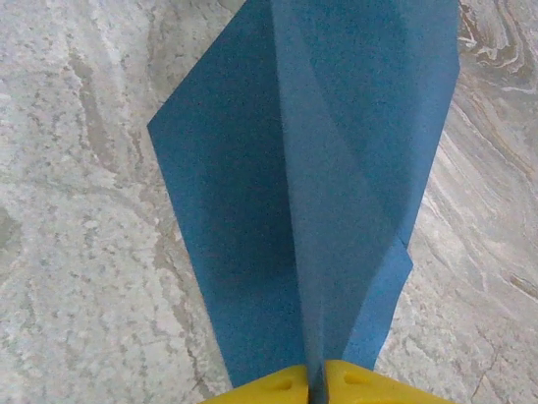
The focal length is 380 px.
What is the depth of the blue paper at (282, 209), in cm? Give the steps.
Physical size ≈ 8.2 cm
Endpoints: (166, 182), (408, 240)
Size in the image = √((408 − 166)² + (240 − 182)²) = 249 px
Depth = focal length × physical size ÷ size in the image = 380 × 8.2 ÷ 249 = 12.5 cm
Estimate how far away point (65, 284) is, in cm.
10.1
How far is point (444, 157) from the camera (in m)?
0.152
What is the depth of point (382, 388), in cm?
7.5
